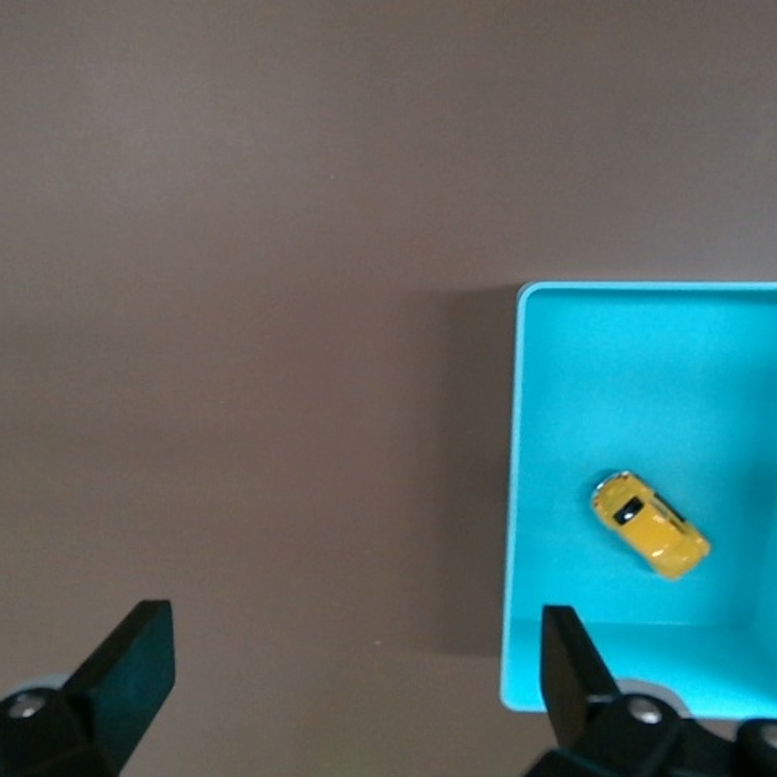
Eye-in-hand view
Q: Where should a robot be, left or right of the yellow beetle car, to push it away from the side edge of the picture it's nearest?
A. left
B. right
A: B. right
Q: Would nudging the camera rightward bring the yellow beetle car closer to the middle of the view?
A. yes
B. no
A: A. yes
